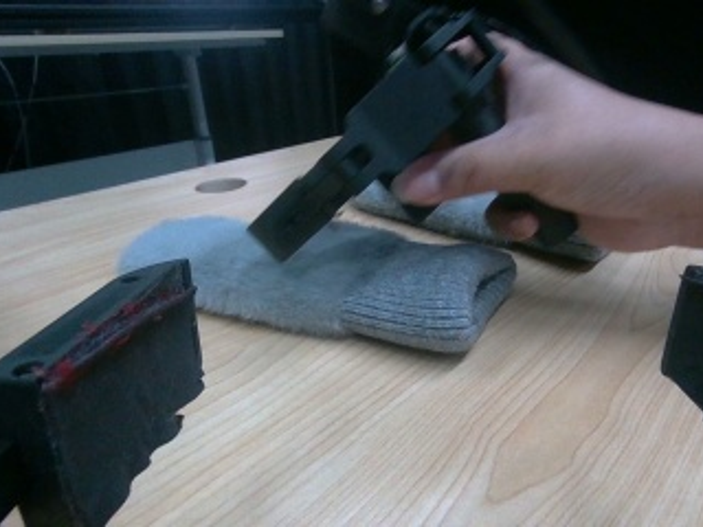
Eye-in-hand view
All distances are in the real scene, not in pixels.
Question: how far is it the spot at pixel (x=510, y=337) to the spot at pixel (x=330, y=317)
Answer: 9 cm

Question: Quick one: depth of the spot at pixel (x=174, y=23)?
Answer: 126 cm

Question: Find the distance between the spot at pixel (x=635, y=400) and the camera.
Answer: 18 cm

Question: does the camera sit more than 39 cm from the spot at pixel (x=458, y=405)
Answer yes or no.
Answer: no

